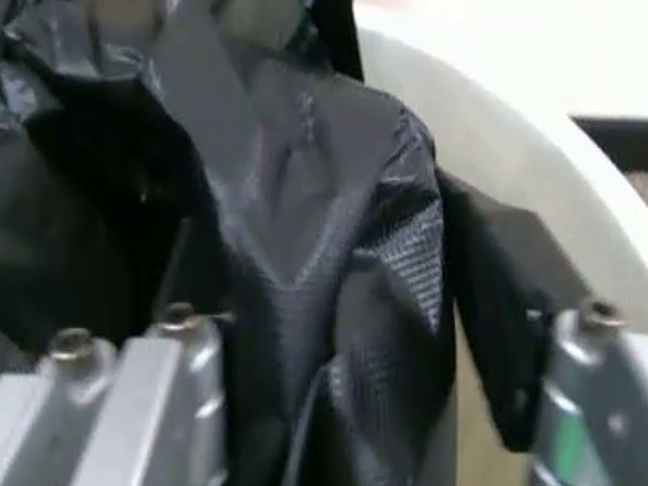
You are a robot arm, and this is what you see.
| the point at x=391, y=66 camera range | 23.1 centimetres. |
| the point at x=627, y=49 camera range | 45.2 centimetres. |
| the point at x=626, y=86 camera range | 47.6 centimetres. |
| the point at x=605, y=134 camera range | 51.5 centimetres. |
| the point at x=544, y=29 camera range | 44.2 centimetres. |
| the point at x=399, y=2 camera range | 43.3 centimetres. |
